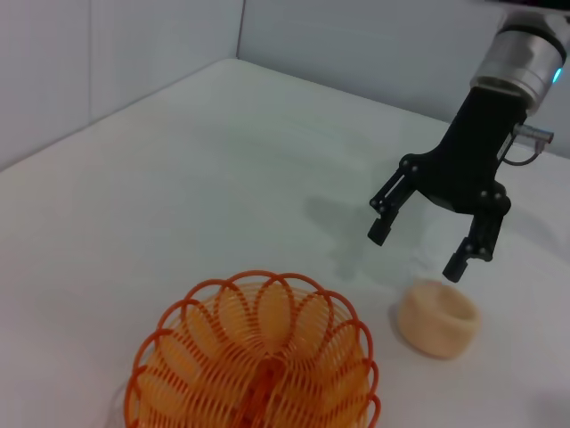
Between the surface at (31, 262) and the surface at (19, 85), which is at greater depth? the surface at (19, 85)
